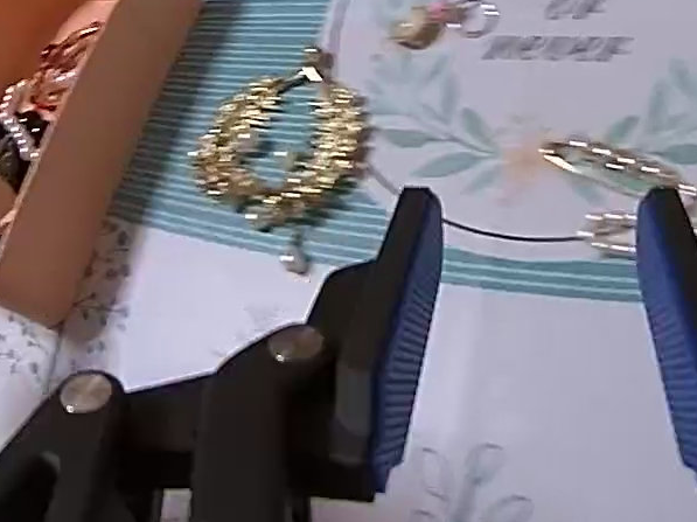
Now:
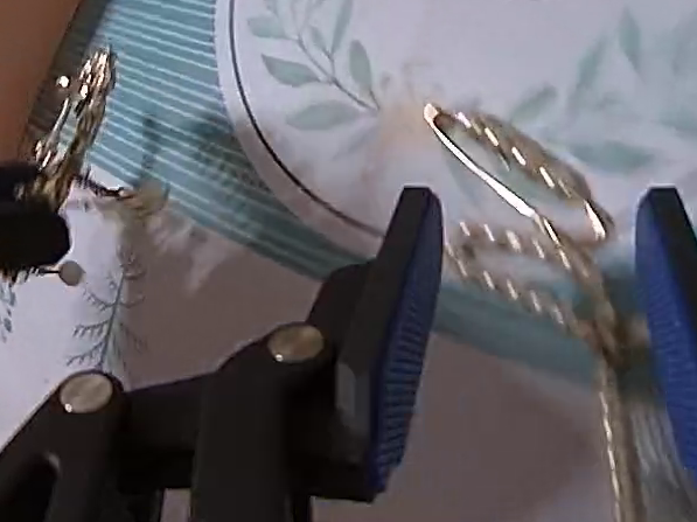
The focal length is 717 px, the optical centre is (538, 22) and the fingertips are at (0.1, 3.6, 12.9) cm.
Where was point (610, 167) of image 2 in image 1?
[689, 160]
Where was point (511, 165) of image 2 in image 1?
[619, 171]
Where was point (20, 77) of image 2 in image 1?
[103, 170]
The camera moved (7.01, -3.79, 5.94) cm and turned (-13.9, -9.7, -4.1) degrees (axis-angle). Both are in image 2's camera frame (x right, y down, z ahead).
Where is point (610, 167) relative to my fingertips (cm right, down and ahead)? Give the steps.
Match in image 1: (689, 160)
Lens distortion: small
Corrected for the turn = (689, 160) rotated by (13.9, 9.7, 4.1) degrees = (813, 2)
Shift in x = 813 - 610 = 203 px
Pixels from centre = 813 - 538 = 275 px
Depth = (focal length × move right - pixels from centre × move ahead) / shift = (717 × 7.01 - 275 × 5.94) / 203 = (5026.17 - 1633.5) / 203 = 3392.67 / 203 = 16.7 cm
Right of the camera = (x - centre x) × depth / focal length = (610 - 538) × 16.7 / 717 = 1.7 cm
Down from the camera = (y - centre y) × depth / focal length = (167 - 22) × 16.7 / 717 = 3.4 cm
From the fingertips = (right, down, depth) - fingertips = (1.7, 3.4, 16.7) - (0.1, 3.6, 12.9) = (1.6, -0.2, 3.8) cm
Between the fingers? no
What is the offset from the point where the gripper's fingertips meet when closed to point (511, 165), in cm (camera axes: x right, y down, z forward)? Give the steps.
Match in image 1: (619, 171)
Lens distortion: small
Corrected for the turn = (619, 171) rotated by (13.9, 9.7, 4.1) degrees = (738, 7)
Shift in x = 738 - 511 = 227 px
Pixels from centre = 738 - 538 = 200 px
Depth = (focal length × move right - pixels from centre × move ahead) / shift = (717 × 7.01 - 200 × 5.94) / 227 = (5026.17 - 1188) / 227 = 3838.17 / 227 = 16.9 cm
Right of the camera = (x - centre x) × depth / focal length = (511 - 538) × 16.9 / 717 = -0.6 cm
Down from the camera = (y - centre y) × depth / focal length = (165 - 22) × 16.9 / 717 = 3.4 cm
From the fingertips = (right, down, depth) - fingertips = (-0.6, 3.4, 16.9) - (0.1, 3.6, 12.9) = (-0.7, -0.2, 4.0) cm
Between the fingers? no
